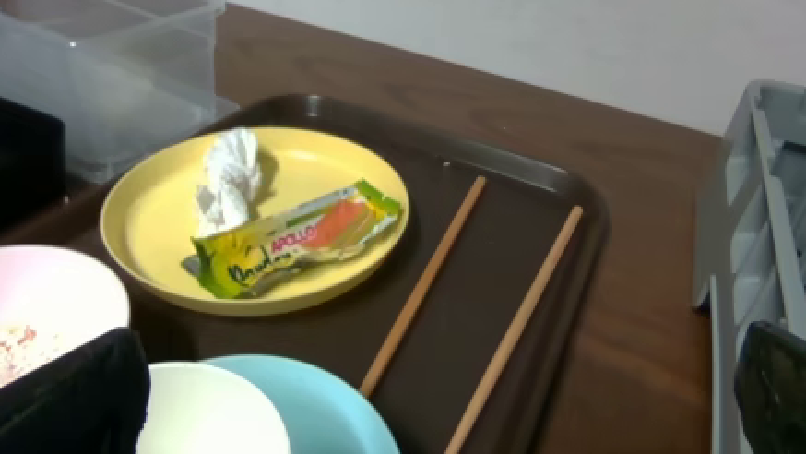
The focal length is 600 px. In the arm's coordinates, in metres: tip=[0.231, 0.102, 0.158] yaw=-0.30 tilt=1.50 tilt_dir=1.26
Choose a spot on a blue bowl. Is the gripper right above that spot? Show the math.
Blue bowl: at (342, 430)
Where the gripper would land: below the image
Offset right in the image ≈ -0.023 m
Offset up in the image ≈ 0.075 m
Image right, in the arm's axes = (cos(yaw), sin(yaw)) = (cos(-0.30), sin(-0.30)) = (0.955, -0.296)
Image up, in the arm's axes = (-sin(yaw), cos(yaw)) = (0.296, 0.955)
Move = offset right × image right + offset up × image up = -0.023 × (0.955, -0.296) + 0.075 × (0.296, 0.955) = (0.000, 0.078) m
Goal = tip + move = (0.231, 0.102) + (0.000, 0.078) = (0.231, 0.180) m
Distance to move = √(0.000² + 0.078²) = 0.078 m
Lined up (within 0.02 m)? 0.078 ≥ 0.02, so no
